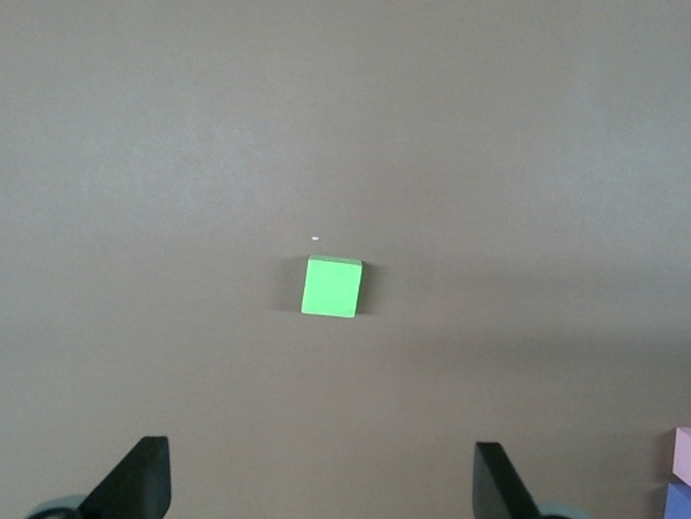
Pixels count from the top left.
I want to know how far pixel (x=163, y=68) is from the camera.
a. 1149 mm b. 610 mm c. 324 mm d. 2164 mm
b
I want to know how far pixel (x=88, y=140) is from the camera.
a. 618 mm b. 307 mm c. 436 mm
a
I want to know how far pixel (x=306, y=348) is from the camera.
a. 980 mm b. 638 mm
b
